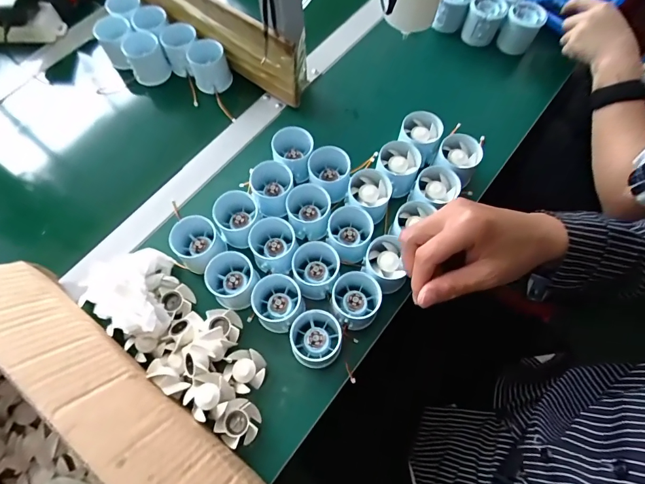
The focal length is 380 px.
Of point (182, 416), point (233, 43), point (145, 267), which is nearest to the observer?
point (182, 416)

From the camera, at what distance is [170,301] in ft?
1.434

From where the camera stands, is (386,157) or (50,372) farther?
(386,157)

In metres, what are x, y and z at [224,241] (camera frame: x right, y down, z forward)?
(-0.121, -0.001, 0.473)

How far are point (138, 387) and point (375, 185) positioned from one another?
13.03 inches

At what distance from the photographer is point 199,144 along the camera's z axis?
74.4cm

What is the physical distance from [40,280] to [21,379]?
0.133 m

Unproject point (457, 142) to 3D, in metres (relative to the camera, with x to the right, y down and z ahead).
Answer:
(0.173, -0.128, 0.491)

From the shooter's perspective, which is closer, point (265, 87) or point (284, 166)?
point (284, 166)

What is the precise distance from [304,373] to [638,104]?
1.802ft

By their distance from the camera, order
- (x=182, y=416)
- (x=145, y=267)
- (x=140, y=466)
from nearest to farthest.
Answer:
1. (x=140, y=466)
2. (x=182, y=416)
3. (x=145, y=267)

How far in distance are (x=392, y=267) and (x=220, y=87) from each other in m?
0.378

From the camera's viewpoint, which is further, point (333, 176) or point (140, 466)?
point (333, 176)

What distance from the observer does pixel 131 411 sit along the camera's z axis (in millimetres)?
330

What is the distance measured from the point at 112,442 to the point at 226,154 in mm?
386

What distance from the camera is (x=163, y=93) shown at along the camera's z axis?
0.620 metres

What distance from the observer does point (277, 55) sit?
1.600 feet

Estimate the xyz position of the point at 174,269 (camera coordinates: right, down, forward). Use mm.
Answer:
(-178, 33, 462)

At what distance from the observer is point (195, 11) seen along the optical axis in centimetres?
54.5

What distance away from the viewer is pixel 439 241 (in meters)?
0.311

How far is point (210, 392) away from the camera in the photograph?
0.380m

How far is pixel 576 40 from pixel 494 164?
0.974 feet

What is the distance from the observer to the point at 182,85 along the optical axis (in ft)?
2.016
